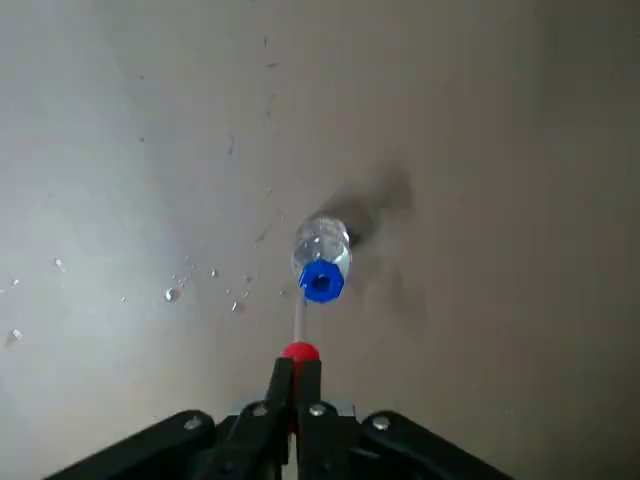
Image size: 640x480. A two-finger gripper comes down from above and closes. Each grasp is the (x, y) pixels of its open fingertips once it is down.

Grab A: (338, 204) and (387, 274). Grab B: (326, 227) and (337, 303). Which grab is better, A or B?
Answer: B

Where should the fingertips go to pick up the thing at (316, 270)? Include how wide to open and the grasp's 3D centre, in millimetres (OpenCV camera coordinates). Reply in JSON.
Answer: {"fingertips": [[286, 270], [358, 261]], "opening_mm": 63, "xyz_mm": [1, 21, 336]}

